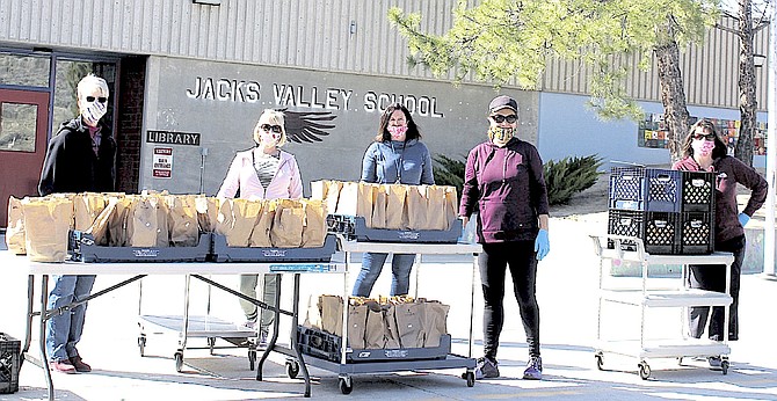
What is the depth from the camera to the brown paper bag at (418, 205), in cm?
759.8
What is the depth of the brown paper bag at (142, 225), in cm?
652.0
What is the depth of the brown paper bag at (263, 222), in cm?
690.6
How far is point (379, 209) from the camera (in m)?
7.51
